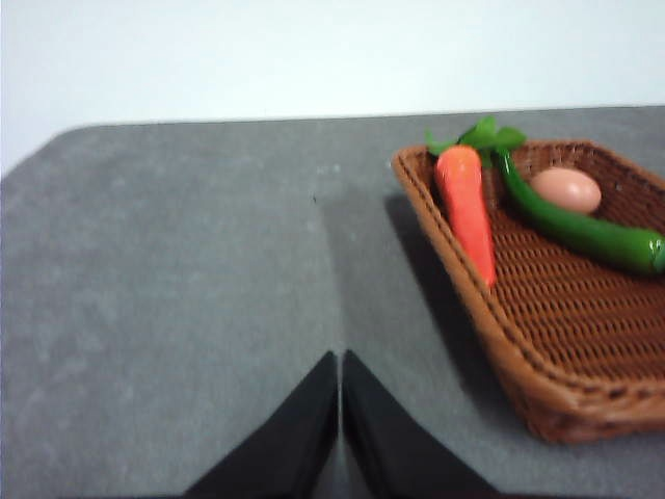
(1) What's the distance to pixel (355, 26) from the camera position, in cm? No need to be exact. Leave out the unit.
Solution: 65
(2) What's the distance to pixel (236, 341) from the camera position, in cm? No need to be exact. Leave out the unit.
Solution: 30
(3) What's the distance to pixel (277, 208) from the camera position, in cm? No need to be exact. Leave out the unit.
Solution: 46
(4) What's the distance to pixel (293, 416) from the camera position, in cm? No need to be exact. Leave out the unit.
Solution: 9
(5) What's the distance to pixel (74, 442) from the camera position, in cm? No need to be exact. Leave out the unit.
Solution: 24
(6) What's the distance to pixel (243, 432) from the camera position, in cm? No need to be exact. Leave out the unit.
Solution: 24
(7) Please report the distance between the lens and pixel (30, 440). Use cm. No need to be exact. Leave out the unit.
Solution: 24
